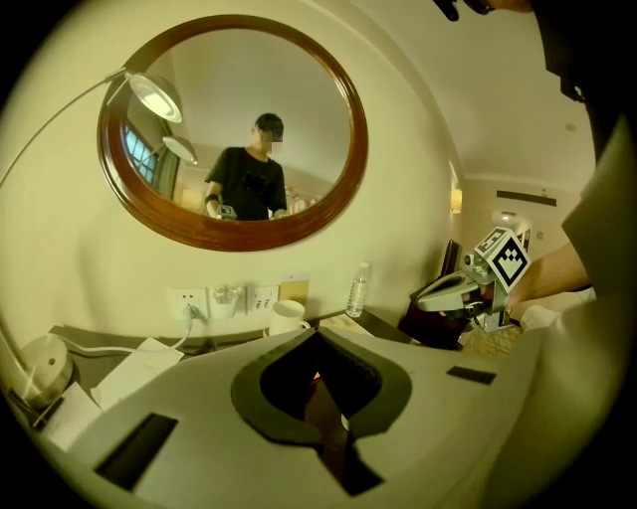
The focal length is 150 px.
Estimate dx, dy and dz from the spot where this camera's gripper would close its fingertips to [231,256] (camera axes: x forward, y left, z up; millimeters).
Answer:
(229, 209, 45)

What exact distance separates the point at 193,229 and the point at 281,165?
255 mm

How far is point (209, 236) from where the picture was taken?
0.28 metres

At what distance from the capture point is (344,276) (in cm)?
57.3

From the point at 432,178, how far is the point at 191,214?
1.55 meters

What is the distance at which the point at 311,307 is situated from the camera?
510mm

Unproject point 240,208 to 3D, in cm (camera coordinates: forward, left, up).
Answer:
(31.5, 16.8, 10.3)

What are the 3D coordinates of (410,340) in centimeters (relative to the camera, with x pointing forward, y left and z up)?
(42.9, -33.4, -30.4)

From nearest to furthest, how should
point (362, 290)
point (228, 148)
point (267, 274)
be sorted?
point (228, 148) → point (267, 274) → point (362, 290)

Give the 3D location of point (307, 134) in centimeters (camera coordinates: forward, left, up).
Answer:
(36.6, 2.1, 34.1)

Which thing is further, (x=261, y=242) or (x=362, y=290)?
(x=362, y=290)

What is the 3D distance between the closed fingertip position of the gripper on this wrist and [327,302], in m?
0.46

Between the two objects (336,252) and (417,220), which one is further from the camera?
(417,220)

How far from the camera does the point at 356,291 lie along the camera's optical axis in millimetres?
560

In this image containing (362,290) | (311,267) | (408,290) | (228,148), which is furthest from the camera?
(408,290)

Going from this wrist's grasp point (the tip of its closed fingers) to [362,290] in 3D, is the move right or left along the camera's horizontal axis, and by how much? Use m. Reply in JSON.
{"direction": "right", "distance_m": 0.178}

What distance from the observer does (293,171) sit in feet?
1.21

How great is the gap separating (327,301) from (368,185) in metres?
0.48

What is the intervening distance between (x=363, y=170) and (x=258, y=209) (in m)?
0.41

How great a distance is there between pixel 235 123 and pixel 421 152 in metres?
1.17

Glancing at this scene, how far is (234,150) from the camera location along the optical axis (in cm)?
28.5

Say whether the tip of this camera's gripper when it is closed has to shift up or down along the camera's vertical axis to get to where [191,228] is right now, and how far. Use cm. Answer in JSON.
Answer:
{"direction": "up", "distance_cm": 10.5}

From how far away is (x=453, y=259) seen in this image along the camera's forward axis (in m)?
1.21

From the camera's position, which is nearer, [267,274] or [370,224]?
[267,274]

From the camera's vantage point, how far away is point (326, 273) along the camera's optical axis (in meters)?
0.52

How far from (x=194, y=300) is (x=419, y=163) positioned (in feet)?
4.40

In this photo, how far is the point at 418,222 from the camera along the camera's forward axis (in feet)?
2.98
